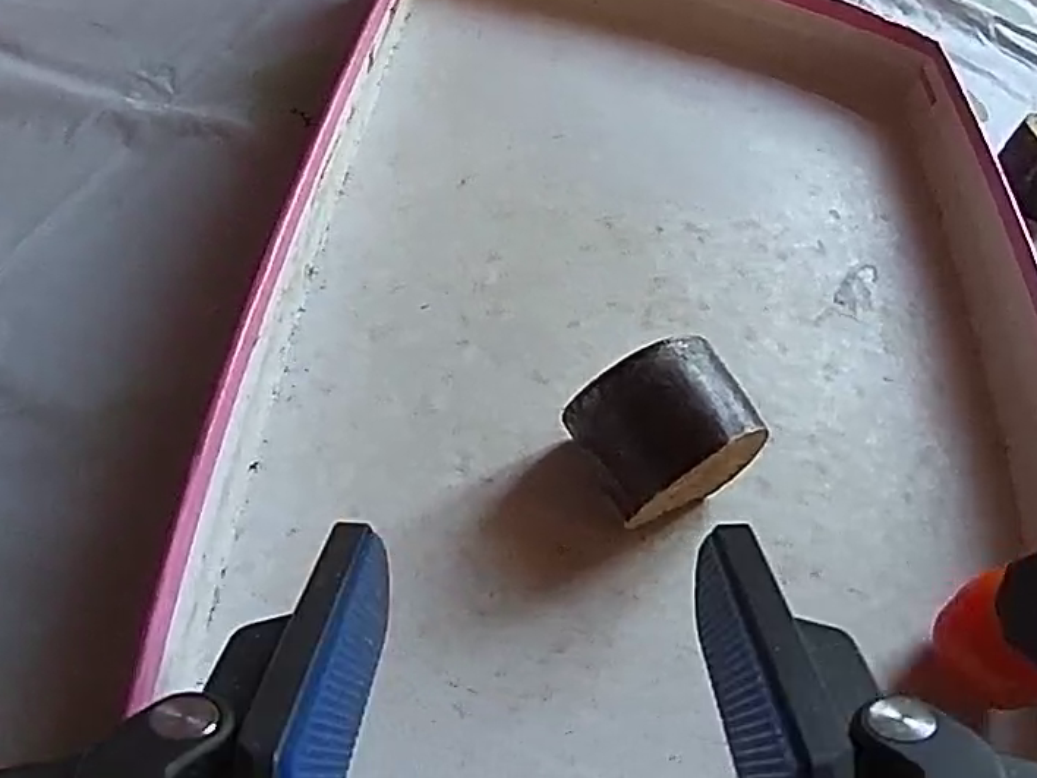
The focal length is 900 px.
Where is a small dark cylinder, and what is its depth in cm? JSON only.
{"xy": [670, 424], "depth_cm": 16.0}
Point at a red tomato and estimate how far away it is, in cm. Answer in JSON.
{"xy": [970, 642], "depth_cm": 15.7}
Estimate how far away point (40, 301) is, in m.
0.181
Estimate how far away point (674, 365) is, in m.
0.166
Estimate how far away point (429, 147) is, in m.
0.233
